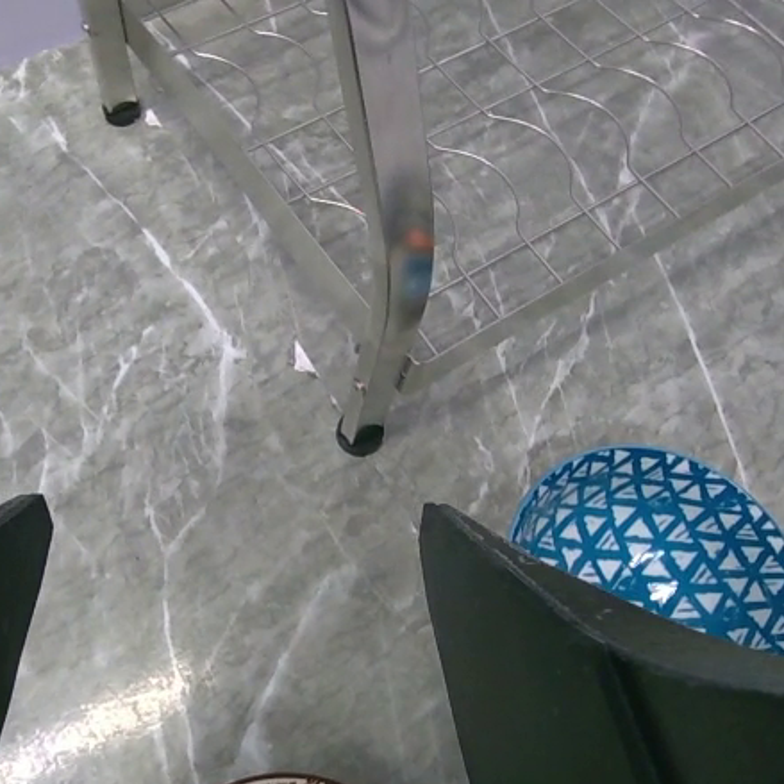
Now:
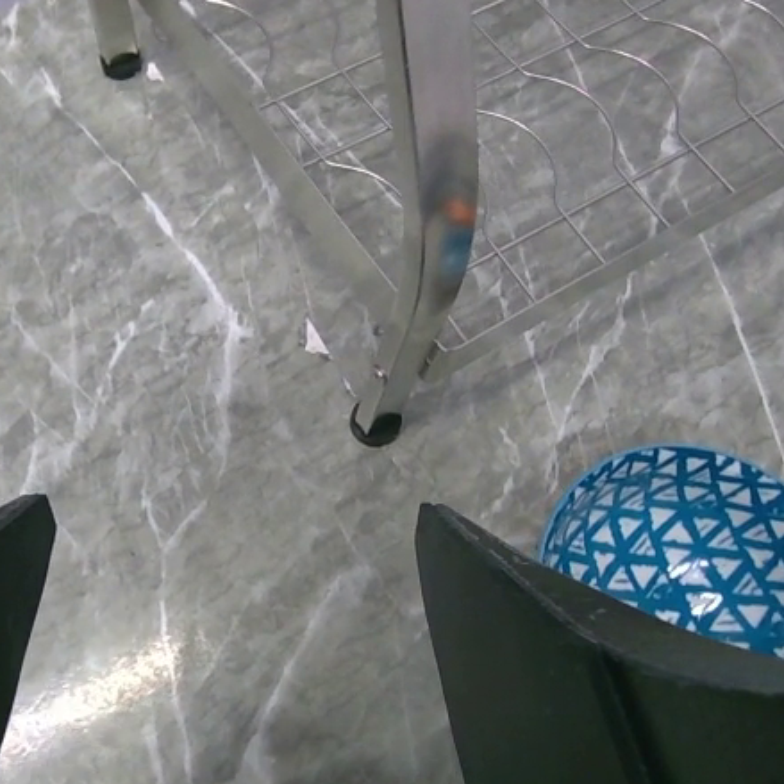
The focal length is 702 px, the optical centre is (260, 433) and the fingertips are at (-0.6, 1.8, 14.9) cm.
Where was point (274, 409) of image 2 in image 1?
[266, 424]
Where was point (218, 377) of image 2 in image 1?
[214, 395]
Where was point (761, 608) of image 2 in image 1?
[716, 595]
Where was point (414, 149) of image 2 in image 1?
[375, 187]
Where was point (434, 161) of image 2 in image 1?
[393, 197]
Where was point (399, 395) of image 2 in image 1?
[379, 407]
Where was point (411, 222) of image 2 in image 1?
[378, 250]
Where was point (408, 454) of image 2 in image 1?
[390, 462]
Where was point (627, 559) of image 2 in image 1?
[593, 554]
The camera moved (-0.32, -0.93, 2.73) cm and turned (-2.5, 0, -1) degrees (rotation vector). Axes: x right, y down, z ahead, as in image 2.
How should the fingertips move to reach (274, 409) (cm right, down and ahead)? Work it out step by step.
Same point in image 1: (266, 424)
Lens distortion: small
Without the rotation = (266, 424) rotated by (2.5, 0, 1) degrees = (266, 393)
Parallax in y = 393 - 409 = -16 px
Pixels from centre = 393 - 433 = -40 px
Depth = (focal length × move down - pixels from centre × move ahead) / parallax = (702 × (-0.93) - (-40) × 2.73) / (-16) = (-652.86 - (-109.2)) / (-16) = -543.66 / (-16) = 34.0 cm
Right of the camera = (x - centre x) × depth / focal length = (274 - 260) × 34.0 / 702 = 0.7 cm
Down from the camera = (y - centre y) × depth / focal length = (409 - 433) × 34.0 / 702 = -1.2 cm
Offset = (right, down, depth) - fingertips = (0.7, -1.2, 34.0) - (-0.6, 1.8, 14.9) = (1.3, -3.0, 19.1) cm
Would the fingertips close on that exact spot? no
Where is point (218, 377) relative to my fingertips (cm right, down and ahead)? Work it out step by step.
Same point in image 1: (214, 395)
Lens distortion: small
Without the rotation = (214, 395) rotated by (2.5, 0, 1) degrees = (215, 363)
Parallax in y = 363 - 377 = -14 px
Pixels from centre = 363 - 433 = -70 px
Depth = (focal length × move down - pixels from centre × move ahead) / parallax = (702 × (-0.93) - (-70) × 2.73) / (-14) = (-652.86 - (-191.1)) / (-14) = -461.76 / (-14) = 33.0 cm
Right of the camera = (x - centre x) × depth / focal length = (218 - 260) × 33.0 / 702 = -2.0 cm
Down from the camera = (y - centre y) × depth / focal length = (377 - 433) × 33.0 / 702 = -2.6 cm
Offset = (right, down, depth) - fingertips = (-2.0, -2.6, 33.0) - (-0.6, 1.8, 14.9) = (-1.4, -4.4, 18.1) cm
Would the fingertips close on that exact spot? no
